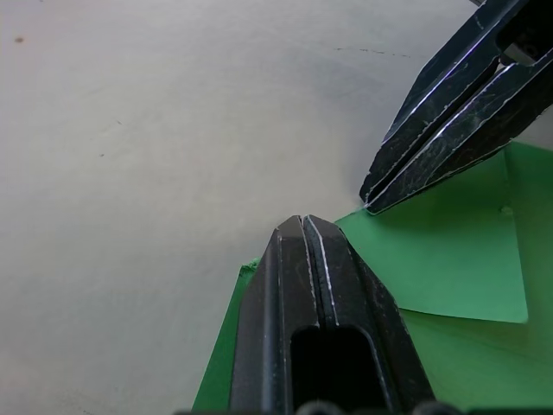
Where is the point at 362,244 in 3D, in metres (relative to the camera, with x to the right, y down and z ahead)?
(0.025, 0.011, 0.101)

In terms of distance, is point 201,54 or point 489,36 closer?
point 489,36

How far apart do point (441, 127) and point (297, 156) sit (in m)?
0.05

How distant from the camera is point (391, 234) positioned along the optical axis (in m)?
0.10

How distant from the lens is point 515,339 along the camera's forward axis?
3.31 inches

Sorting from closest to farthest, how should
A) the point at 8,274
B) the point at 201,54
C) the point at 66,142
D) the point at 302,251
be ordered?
the point at 302,251, the point at 8,274, the point at 66,142, the point at 201,54

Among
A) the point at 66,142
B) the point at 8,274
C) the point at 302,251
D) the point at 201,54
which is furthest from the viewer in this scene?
the point at 201,54

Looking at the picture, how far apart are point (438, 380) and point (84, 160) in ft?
0.41

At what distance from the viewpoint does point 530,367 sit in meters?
0.08

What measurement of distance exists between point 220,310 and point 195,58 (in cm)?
10.8

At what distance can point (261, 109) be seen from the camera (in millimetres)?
130

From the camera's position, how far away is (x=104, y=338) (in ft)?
0.28

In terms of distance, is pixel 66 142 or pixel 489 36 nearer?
pixel 489 36

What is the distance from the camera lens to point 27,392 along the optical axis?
0.257 ft

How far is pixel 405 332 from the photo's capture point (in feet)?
0.20

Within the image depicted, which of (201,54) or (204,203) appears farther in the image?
(201,54)

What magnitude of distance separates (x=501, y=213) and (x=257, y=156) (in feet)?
0.26

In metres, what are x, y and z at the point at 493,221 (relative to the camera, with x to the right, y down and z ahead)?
(0.064, 0.004, 0.100)

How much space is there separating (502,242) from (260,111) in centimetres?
9.1

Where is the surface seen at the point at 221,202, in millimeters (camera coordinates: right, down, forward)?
(-18, -1, 108)

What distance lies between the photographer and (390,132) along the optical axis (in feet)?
0.32

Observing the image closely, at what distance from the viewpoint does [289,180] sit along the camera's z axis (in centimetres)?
11.4

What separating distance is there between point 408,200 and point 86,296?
0.10 m
